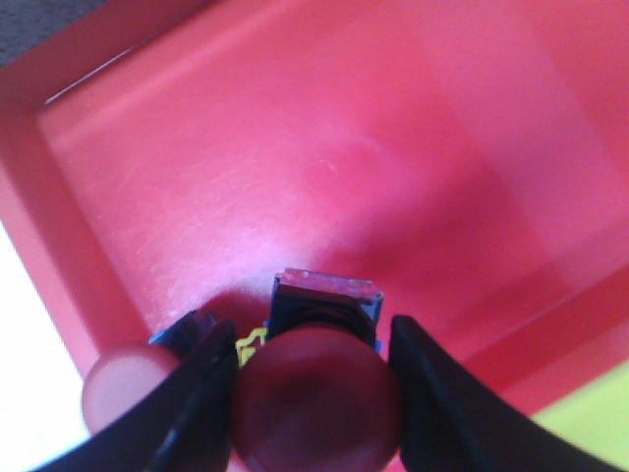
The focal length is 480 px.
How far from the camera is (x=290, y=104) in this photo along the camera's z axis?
24.4cm

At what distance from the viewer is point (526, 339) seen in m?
0.216

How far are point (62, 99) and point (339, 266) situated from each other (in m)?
0.168

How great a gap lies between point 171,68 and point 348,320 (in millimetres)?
188

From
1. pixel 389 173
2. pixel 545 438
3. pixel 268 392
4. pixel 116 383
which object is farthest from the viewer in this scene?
pixel 389 173

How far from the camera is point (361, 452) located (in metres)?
0.090

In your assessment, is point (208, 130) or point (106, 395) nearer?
point (106, 395)

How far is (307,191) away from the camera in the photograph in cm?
24.1

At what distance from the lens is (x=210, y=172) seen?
0.246 metres

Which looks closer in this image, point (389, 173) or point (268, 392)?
point (268, 392)

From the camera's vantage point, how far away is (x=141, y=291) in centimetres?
24.5

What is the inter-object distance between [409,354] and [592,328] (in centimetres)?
14.5

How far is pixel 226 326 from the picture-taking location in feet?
0.356

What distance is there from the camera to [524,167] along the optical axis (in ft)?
0.756

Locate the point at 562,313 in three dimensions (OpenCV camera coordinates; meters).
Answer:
(0.112, 0.039, 0.218)

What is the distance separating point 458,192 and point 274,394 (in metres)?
0.169

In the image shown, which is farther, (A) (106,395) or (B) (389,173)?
(B) (389,173)

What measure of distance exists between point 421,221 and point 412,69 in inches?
2.95

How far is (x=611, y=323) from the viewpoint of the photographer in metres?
0.198

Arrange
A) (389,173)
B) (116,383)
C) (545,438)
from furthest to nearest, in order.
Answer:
(389,173) → (116,383) → (545,438)

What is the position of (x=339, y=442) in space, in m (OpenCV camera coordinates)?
(0.005, 0.040, 0.089)

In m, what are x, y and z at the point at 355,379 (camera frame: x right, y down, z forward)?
(0.008, 0.029, 0.091)

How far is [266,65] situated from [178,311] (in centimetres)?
13.2
